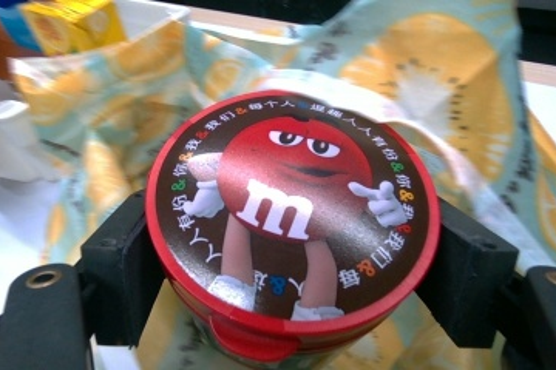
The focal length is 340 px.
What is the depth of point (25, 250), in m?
0.230
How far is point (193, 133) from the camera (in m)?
0.083
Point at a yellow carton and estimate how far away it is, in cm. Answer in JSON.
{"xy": [74, 26], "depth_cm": 23.8}
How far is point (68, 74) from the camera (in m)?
0.165
